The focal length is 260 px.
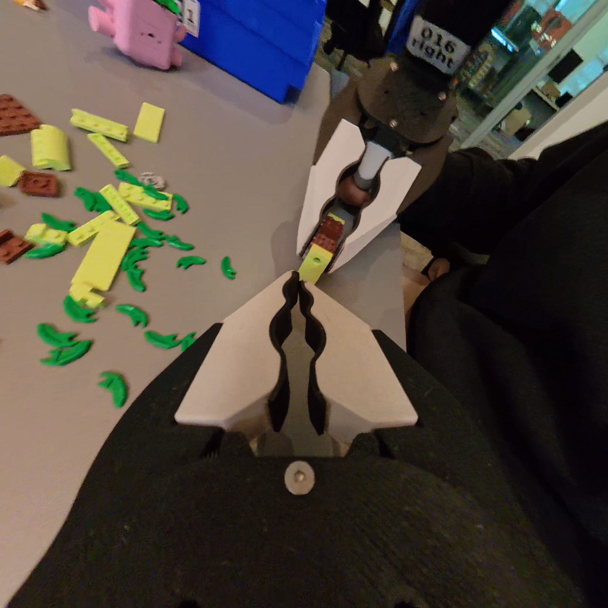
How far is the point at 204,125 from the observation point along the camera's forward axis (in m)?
0.254

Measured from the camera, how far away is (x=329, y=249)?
0.185 m

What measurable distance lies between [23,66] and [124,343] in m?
0.241

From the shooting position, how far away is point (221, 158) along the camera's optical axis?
0.242 meters

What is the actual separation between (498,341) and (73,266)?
11.45 inches

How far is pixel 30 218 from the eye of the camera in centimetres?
14.8

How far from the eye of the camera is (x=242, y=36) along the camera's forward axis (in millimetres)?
286

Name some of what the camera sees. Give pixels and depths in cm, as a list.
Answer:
- blue bin (260,42): 28.8 cm

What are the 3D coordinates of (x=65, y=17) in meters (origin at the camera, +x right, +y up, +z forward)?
(-0.224, 0.269, 0.240)

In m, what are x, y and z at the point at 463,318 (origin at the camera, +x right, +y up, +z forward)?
(0.138, -0.013, 0.221)

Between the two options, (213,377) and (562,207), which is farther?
(562,207)

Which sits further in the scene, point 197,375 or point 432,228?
point 432,228

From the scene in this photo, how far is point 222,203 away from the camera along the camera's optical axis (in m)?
0.215

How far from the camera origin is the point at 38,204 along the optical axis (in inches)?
6.02

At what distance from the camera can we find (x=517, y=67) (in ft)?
12.006

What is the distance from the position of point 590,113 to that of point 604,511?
3.110 m

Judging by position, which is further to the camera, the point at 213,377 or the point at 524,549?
the point at 213,377

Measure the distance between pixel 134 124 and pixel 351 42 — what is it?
80.06 inches
